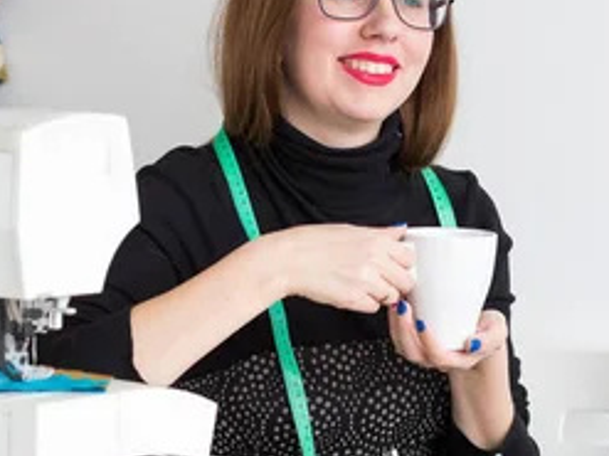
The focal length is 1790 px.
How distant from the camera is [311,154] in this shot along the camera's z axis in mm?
2153

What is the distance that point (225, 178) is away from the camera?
2.18 m

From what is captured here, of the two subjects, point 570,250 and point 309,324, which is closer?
point 309,324

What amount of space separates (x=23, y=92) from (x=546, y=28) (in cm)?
95

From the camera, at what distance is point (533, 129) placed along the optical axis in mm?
2697

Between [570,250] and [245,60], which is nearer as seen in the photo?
[245,60]

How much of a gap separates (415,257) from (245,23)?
1.97ft

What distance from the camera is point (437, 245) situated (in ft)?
5.24

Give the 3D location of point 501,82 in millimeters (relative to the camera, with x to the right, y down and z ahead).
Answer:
(297, -219, 2711)

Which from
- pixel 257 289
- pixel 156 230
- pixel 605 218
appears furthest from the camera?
pixel 605 218

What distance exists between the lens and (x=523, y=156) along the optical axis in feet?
8.89

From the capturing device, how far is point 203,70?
294 centimetres

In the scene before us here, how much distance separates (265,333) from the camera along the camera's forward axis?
6.94 ft

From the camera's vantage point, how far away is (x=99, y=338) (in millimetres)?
1867

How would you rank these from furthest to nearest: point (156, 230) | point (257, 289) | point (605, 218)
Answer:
1. point (605, 218)
2. point (156, 230)
3. point (257, 289)

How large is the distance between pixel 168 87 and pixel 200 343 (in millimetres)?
1183

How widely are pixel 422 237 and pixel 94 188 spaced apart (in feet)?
1.07

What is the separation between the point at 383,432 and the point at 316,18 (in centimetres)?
48

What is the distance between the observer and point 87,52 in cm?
302

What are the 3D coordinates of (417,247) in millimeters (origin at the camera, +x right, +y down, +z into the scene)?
(102, 18, 1618)

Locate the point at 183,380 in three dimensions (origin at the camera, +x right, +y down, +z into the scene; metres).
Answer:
(-0.14, 0.18, 2.10)

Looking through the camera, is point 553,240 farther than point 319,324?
Yes

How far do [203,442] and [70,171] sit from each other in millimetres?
270
